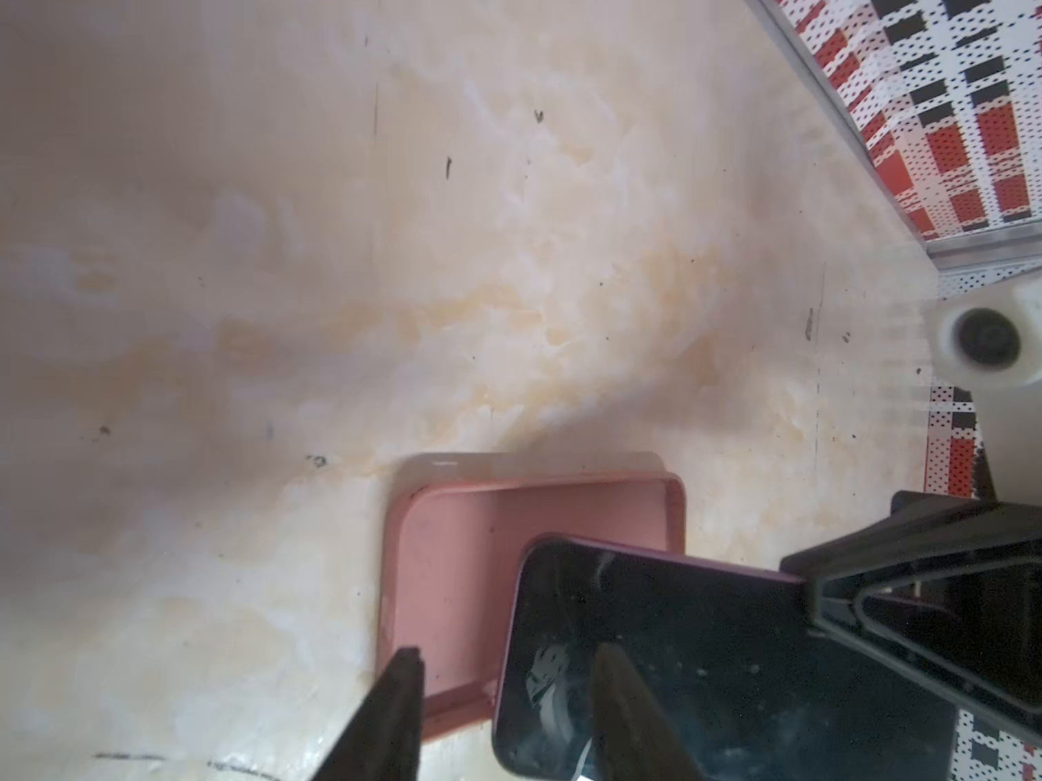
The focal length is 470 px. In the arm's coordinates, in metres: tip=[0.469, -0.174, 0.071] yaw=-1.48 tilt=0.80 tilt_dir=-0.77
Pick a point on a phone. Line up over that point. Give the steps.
Phone: at (822, 741)
Where the gripper would land: (383, 596)
Gap right in the image ≈ 0.111 m
Gap up in the image ≈ -0.044 m
Image right, in the arm's axes = (cos(yaw), sin(yaw)) = (cos(-1.48), sin(-1.48)) = (0.091, -0.996)
Image up, in the arm's axes = (-sin(yaw), cos(yaw)) = (0.996, 0.091)
Move = gap right × image right + gap up × image up = 0.111 × (0.091, -0.996) + (-0.044) × (0.996, 0.091) = (-0.034, -0.115) m
New position = tip + move = (0.469, -0.174) + (-0.034, -0.115) = (0.435, -0.289) m
Distance to move = √((-0.034)² + (-0.115)²) = 0.120 m
Already lined up (within 0.02 m)? 0.120 ≥ 0.02, so no
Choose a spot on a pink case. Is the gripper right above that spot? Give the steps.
Pink case: at (462, 528)
Where the gripper would land: (383, 596)
Gap right in the image ≈ 0.029 m
Gap up in the image ≈ 0.015 m
Image right, in the arm's axes = (cos(yaw), sin(yaw)) = (cos(-1.48), sin(-1.48)) = (0.091, -0.996)
Image up, in the arm's axes = (-sin(yaw), cos(yaw)) = (0.996, 0.091)
Move = gap right × image right + gap up × image up = 0.029 × (0.091, -0.996) + 0.015 × (0.996, 0.091) = (0.018, -0.028) m
New position = tip + move = (0.469, -0.174) + (0.018, -0.028) = (0.487, -0.202) m
Distance to move = √(0.018² + (-0.028)²) = 0.033 m
Lined up (within 0.02 m)? 0.033 ≥ 0.02, so no
